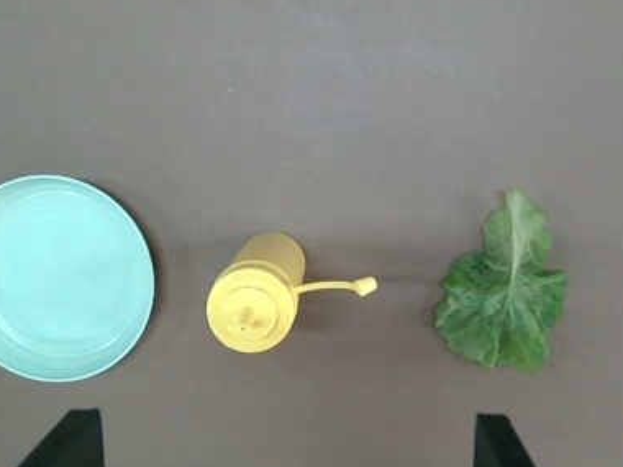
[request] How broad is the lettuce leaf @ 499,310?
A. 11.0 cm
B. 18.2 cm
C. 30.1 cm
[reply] A.
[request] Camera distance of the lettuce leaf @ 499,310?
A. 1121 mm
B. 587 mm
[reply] B.
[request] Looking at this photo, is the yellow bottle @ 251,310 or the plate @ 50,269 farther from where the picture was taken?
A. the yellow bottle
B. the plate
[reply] B.
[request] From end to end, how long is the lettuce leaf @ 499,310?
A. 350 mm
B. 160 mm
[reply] B.
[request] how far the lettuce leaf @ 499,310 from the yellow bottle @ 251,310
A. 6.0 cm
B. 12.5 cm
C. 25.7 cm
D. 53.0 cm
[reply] C.
